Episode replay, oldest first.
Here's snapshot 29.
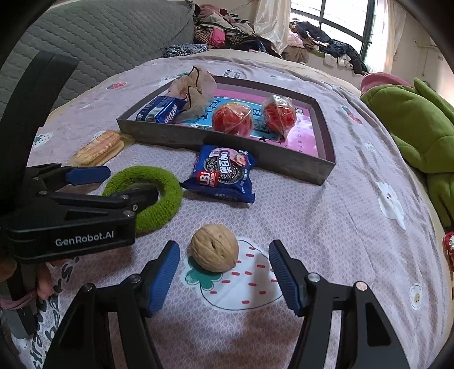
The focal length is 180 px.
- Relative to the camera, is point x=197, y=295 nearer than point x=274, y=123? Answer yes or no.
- Yes
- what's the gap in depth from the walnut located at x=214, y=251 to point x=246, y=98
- 19.9 cm
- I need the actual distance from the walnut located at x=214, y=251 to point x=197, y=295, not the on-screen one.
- 3.5 cm
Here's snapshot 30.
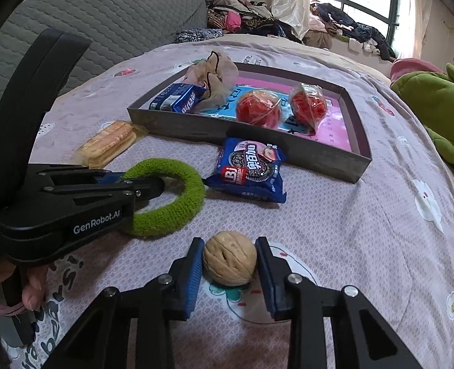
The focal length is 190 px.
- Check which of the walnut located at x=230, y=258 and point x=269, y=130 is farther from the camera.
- Point x=269, y=130
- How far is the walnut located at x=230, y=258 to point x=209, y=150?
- 13.0 cm
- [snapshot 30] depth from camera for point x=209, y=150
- 20.0 cm
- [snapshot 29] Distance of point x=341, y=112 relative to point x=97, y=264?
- 54.1 cm
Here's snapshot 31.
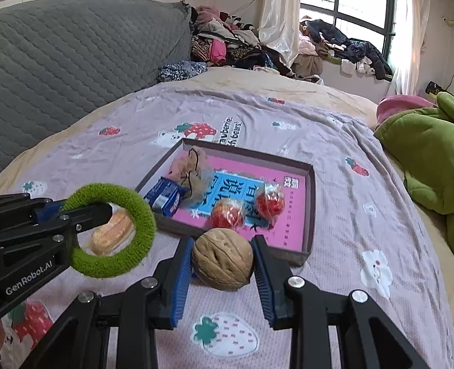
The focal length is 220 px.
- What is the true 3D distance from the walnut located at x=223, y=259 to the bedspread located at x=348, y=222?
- 34.6 cm
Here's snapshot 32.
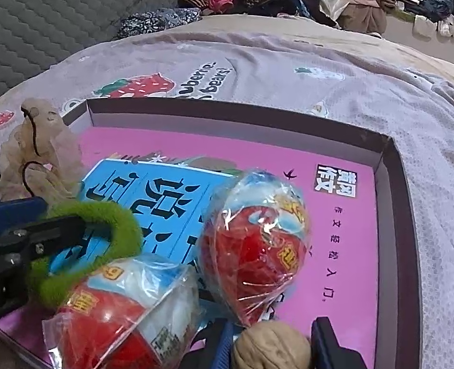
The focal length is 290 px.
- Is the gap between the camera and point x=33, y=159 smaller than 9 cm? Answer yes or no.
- No
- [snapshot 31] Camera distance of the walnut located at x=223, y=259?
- 9.8 cm
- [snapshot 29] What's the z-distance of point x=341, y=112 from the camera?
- 33.6 cm
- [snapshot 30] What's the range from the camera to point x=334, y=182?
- 17.3 cm
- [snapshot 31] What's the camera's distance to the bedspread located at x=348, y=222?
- 35.4 cm
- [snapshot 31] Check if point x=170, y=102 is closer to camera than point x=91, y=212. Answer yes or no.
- No
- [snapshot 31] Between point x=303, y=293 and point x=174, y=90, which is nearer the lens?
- Point x=303, y=293
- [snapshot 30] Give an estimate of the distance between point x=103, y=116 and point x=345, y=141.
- 38.0 cm
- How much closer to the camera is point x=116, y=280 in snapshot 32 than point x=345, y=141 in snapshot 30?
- 11.5 cm
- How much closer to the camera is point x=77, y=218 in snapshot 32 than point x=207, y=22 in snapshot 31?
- 132.7 cm
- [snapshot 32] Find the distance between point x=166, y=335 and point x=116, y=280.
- 2.6 cm
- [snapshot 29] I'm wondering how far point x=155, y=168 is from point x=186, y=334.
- 14.5 cm
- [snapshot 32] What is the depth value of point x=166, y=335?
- 8.9 cm
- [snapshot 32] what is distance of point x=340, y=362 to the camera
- 7.1 cm
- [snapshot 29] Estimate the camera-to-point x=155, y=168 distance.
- 15.9 cm
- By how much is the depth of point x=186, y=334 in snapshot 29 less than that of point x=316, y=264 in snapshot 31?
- 20.1 cm
